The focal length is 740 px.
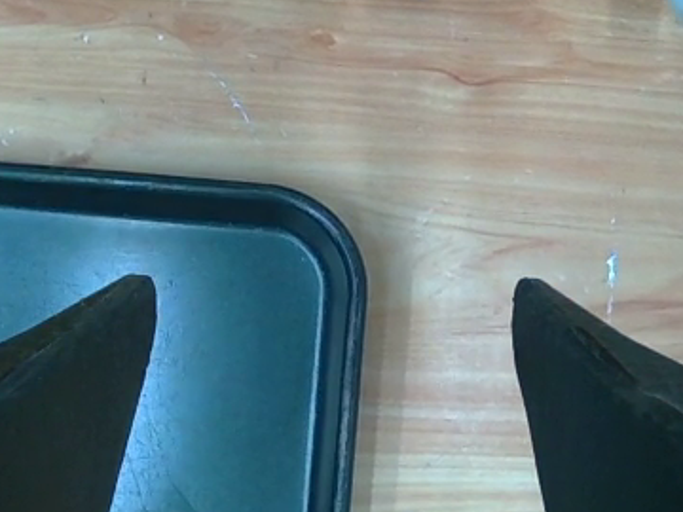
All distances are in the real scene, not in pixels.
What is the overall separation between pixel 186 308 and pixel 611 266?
16.5 centimetres

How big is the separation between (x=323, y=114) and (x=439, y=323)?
0.092m

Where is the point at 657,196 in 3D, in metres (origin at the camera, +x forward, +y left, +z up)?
(0.284, -0.124, 0.023)

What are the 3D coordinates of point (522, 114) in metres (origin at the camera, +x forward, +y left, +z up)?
(0.284, -0.071, 0.055)

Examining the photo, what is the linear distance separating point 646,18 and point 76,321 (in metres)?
0.254

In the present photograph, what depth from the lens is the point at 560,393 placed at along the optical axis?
116 mm

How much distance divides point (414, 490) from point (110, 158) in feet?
0.566

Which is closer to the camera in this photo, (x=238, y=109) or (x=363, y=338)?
(x=363, y=338)

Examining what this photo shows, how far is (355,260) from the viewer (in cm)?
26.1

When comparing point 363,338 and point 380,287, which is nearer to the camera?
point 363,338

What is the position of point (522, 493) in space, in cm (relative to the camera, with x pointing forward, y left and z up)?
(28.6, -6.9, -9.0)

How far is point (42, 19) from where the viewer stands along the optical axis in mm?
286

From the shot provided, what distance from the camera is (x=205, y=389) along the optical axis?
286 mm

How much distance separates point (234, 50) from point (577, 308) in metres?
0.201

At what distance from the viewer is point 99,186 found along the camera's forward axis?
264 mm

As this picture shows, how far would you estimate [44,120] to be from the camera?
0.286 m

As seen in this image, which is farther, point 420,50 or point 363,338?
point 420,50

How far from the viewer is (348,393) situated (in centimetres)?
26.2

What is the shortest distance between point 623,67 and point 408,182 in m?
0.097

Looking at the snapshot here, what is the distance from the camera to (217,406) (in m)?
0.286

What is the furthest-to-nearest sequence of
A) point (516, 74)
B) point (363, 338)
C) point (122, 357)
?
point (516, 74) > point (363, 338) > point (122, 357)

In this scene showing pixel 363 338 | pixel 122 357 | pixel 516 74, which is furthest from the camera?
pixel 516 74

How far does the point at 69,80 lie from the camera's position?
28.6 cm
